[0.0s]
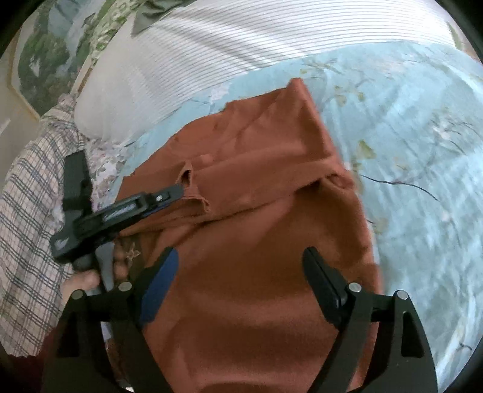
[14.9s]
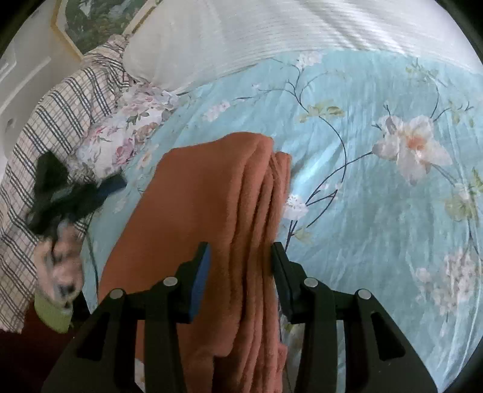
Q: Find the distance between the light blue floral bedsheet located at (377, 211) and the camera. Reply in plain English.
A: Along the camera's viewing axis, the light blue floral bedsheet located at (377, 211) is 0.133m out.
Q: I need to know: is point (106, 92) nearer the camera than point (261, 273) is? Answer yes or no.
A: No
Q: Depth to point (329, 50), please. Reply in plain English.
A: Point (329, 50) lies at roughly 0.270m from the camera.
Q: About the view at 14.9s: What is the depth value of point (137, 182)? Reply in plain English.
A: The distance between the camera and point (137, 182) comes out to 0.409m.
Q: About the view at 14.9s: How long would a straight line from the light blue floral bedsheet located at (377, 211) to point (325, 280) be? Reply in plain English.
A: Straight-line distance, the light blue floral bedsheet located at (377, 211) to point (325, 280): 0.077m.
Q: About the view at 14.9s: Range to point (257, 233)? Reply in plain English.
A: The distance between the lens and point (257, 233) is 0.130m.
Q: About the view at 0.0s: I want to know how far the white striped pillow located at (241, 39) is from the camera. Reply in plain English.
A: Seen from the camera, the white striped pillow located at (241, 39) lies at a depth of 0.312m.
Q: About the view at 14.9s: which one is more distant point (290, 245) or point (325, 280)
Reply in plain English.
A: Of point (290, 245) and point (325, 280), the one sitting further away is point (290, 245).
